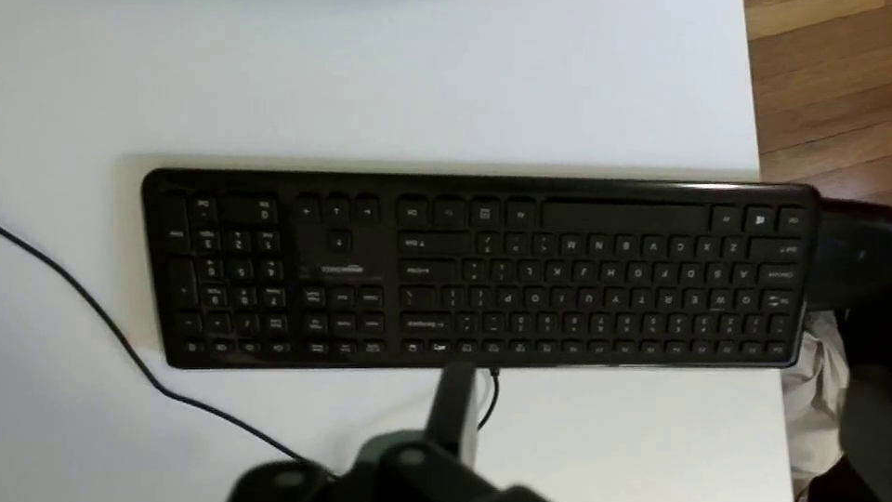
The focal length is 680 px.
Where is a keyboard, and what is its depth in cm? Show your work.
Pixel: (325, 270)
Opposite edges: (151, 267), (803, 283)
Apparent span = sqrt((803 - 151)^2 + (283 - 267)^2) = 652 px
Physical span: about 44.6 cm
Depth = focal length * physical span / apparent span = 680 * 44.6 / 652 = 46.5 cm
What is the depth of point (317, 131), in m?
0.439
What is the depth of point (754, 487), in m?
0.579
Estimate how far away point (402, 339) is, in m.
0.478
